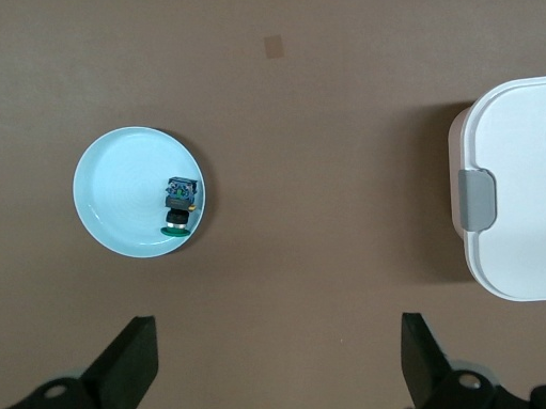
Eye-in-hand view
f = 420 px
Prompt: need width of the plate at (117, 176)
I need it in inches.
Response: 7.3 inches

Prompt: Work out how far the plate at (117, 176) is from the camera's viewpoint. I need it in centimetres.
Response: 58.9 centimetres

